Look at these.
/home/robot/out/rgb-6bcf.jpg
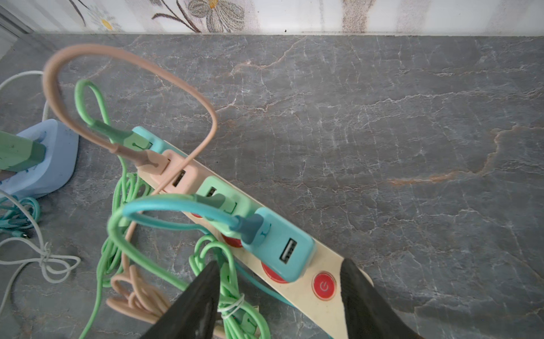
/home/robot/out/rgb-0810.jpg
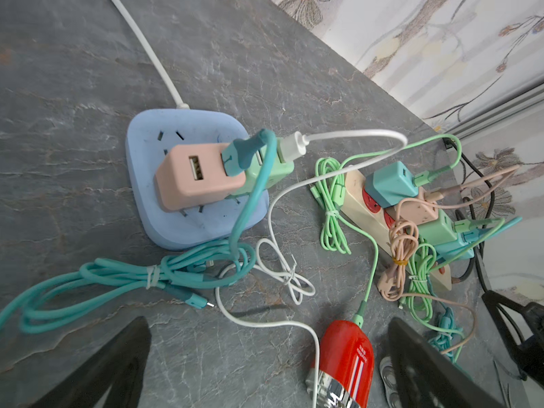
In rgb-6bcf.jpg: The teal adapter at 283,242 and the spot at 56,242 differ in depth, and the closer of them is the teal adapter at 283,242.
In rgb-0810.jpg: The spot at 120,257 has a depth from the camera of 5.9 in.
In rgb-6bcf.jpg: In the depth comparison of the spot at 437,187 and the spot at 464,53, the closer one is the spot at 437,187.
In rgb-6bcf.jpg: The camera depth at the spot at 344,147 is 7.9 in.
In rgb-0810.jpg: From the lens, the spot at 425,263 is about 11.5 in away.
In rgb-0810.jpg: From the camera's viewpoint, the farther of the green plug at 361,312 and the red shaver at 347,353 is the green plug.
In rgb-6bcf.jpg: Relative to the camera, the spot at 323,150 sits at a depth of 8.0 in.
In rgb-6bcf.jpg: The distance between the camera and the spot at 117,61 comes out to 13.5 in.
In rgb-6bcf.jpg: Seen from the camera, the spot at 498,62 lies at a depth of 7.7 in.
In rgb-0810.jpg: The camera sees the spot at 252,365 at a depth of 7.0 in.
